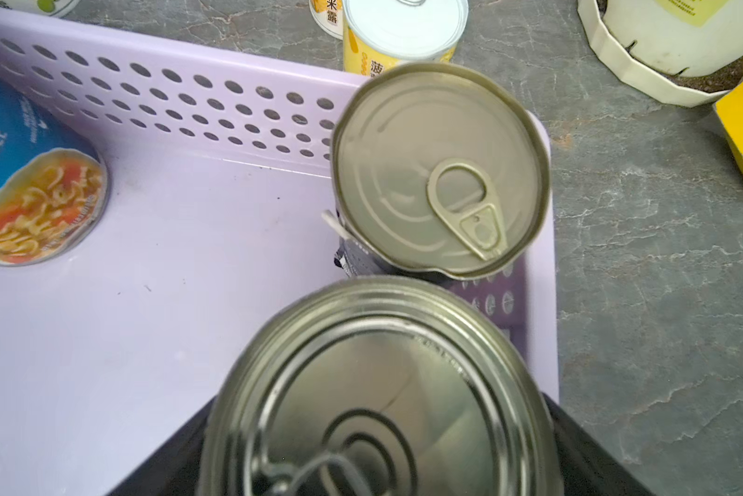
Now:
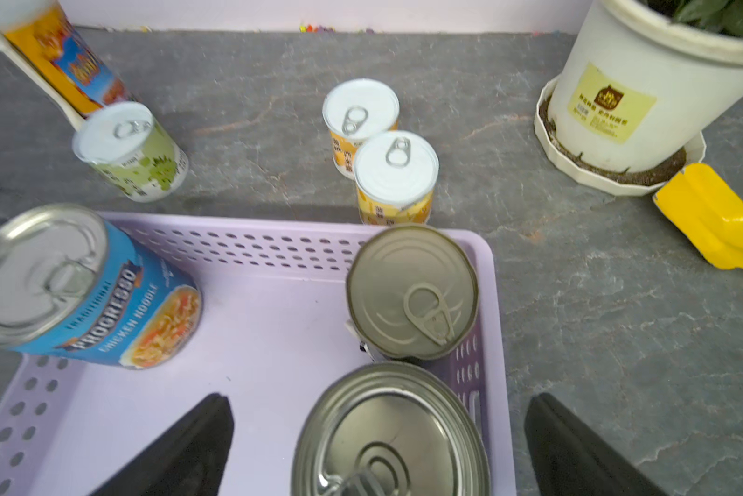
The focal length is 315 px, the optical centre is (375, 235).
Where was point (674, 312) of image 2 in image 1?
[708, 244]
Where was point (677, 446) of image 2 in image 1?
[690, 389]
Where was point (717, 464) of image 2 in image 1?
[727, 408]
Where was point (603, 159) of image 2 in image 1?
[660, 52]
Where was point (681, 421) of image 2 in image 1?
[699, 362]
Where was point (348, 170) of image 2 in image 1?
[331, 17]
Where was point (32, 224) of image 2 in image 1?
out of view
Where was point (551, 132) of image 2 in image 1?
[600, 10]
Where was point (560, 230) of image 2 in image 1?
[594, 136]
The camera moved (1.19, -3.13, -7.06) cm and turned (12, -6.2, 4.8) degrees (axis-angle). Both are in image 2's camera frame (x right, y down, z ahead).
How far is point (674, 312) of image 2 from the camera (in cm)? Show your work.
Match in image 1: (708, 244)
Lens distortion: small
With the camera's turn undone = (708, 244) rotated by (-12, 6.2, -4.8) degrees = (801, 283)
Parallax in x = 801 − 674 = 127 px
Pixels from centre = 801 − 375 = 426 px
Depth = (focal length × move right − pixels from centre × move ahead) ÷ parallax = (315 × 1.19 − 426 × (-7.06)) ÷ 127 = (374.85 − (-3007.56)) ÷ 127 = 3382.41 ÷ 127 = 26.6 cm
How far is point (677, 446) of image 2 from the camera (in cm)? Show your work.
Match in image 1: (690, 389)
Lens distortion: small, but non-square pixels can throw off triangulation
Estimated depth ≈ 22.7 cm
